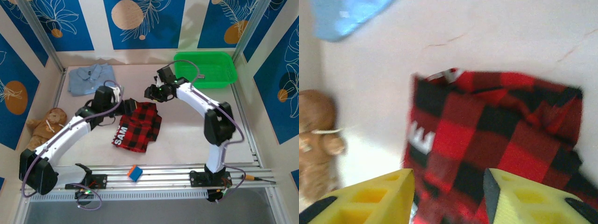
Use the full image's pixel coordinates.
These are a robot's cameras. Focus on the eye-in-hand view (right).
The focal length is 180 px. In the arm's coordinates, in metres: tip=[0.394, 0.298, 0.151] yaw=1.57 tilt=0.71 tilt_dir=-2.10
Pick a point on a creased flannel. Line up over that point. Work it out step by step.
Creased flannel: pixel (495, 135)
Where the gripper would land: (512, 137)
Error right in the image ≈ -0.016 m
Error up in the image ≈ -0.001 m
Image right, in the arm's axes = (cos(yaw), sin(yaw)) = (cos(1.57), sin(1.57)) = (0.001, 1.000)
Image up, in the arm's axes = (-sin(yaw), cos(yaw)) = (-1.000, 0.001)
Move = error right × image right + error up × image up = -0.016 × (0.001, 1.000) + (-0.001) × (-1.000, 0.001) = (0.001, -0.016) m
Goal = tip + move = (0.394, 0.298) + (0.001, -0.016) = (0.395, 0.282) m
Distance to move = √(0.001² + (-0.016)²) = 0.016 m
Lined up before moving (within 0.02 m)? 0.016 < 0.02, so yes
